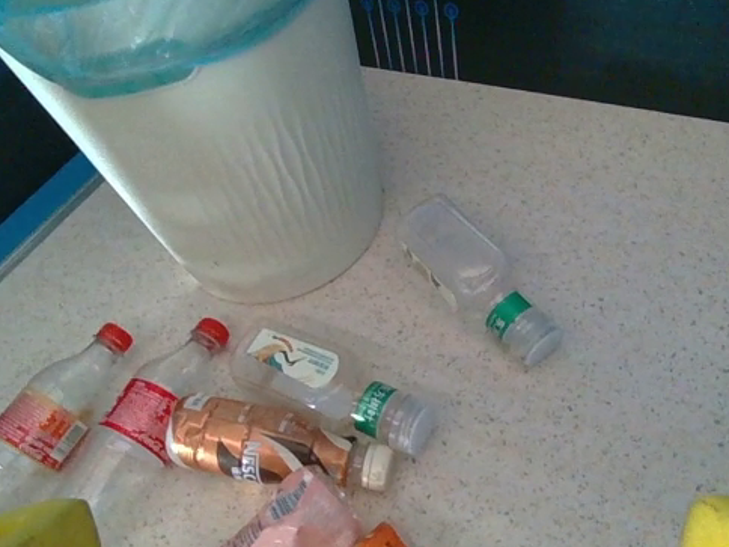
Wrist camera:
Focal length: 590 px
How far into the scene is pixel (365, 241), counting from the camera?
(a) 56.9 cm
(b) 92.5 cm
(a)

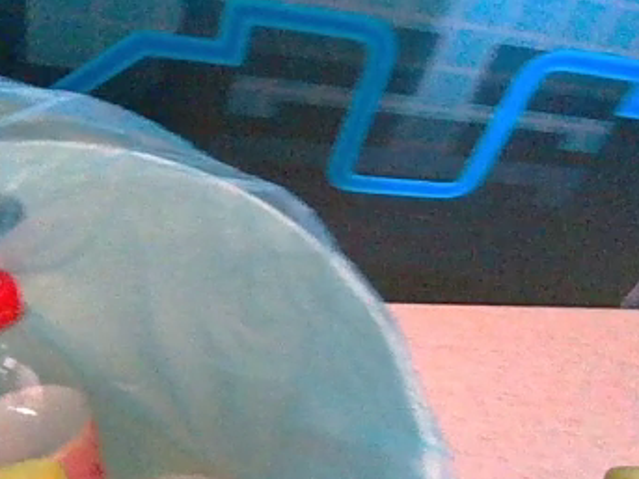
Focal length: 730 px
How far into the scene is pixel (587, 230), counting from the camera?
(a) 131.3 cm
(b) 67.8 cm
(b)

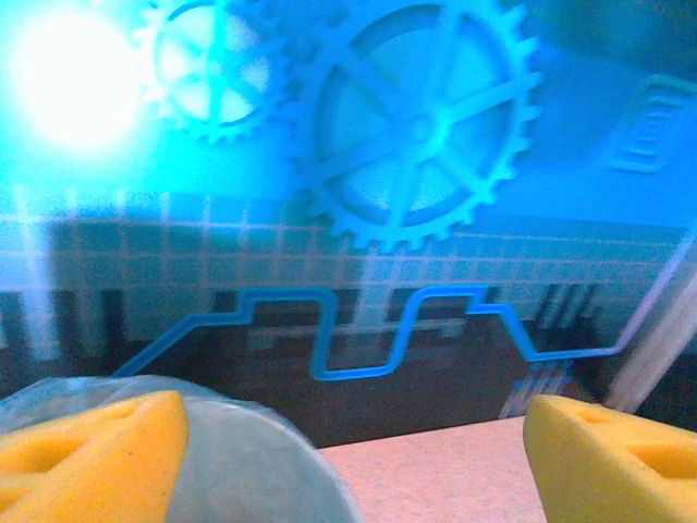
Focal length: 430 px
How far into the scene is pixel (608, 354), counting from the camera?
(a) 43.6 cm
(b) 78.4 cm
(b)

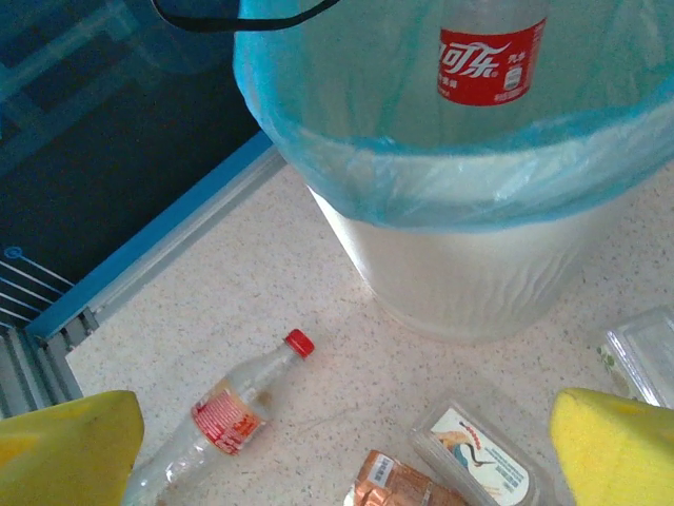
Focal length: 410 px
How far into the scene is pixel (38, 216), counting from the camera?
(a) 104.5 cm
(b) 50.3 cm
(b)

